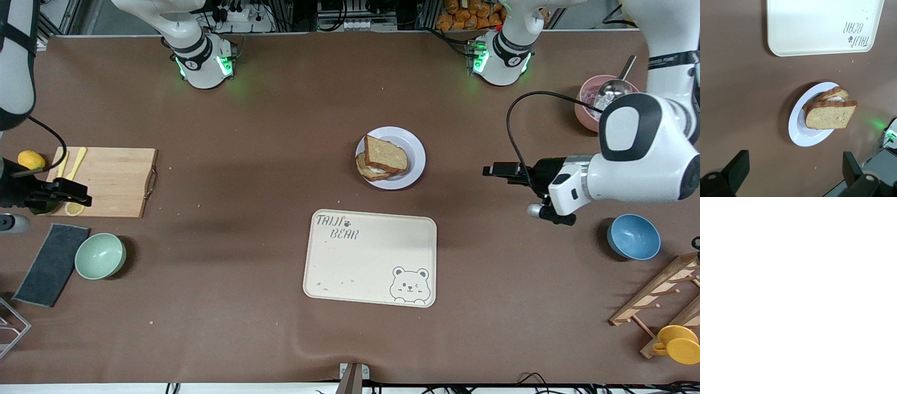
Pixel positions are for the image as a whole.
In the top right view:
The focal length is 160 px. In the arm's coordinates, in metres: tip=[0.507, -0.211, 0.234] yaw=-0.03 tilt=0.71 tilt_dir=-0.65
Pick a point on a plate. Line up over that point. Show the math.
Plate: pixel (797, 131)
Where the gripper would land: (737, 88)
Error right in the image ≈ 0.131 m
Error up in the image ≈ -0.163 m
Image right, in the arm's axes = (cos(yaw), sin(yaw)) = (cos(-0.03), sin(-0.03)) = (1.000, -0.030)
Image up, in the arm's axes = (-sin(yaw), cos(yaw)) = (0.030, 1.000)
Move = error right × image right + error up × image up = 0.131 × (1.000, -0.030) + (-0.163) × (0.030, 1.000) = (0.126, -0.167) m
Goal = tip + move = (0.507, -0.211) + (0.126, -0.167) = (0.633, -0.378) m
Length of the move = √(0.126² + (-0.167)²) = 0.209 m
Lined up already (within 0.02 m)? 0.209 ≥ 0.02, so no
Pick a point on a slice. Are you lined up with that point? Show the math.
Slice: pixel (831, 116)
Where the gripper would land: (737, 88)
Error right in the image ≈ 0.225 m
Error up in the image ≈ -0.124 m
Image right, in the arm's axes = (cos(yaw), sin(yaw)) = (cos(-0.03), sin(-0.03)) = (1.000, -0.030)
Image up, in the arm's axes = (-sin(yaw), cos(yaw)) = (0.030, 1.000)
Move = error right × image right + error up × image up = 0.225 × (1.000, -0.030) + (-0.124) × (0.030, 1.000) = (0.221, -0.131) m
Goal = tip + move = (0.507, -0.211) + (0.221, -0.131) = (0.728, -0.342) m
Length of the move = √(0.221² + (-0.131)²) = 0.257 m
Lined up (within 0.02 m)? 0.257 ≥ 0.02, so no
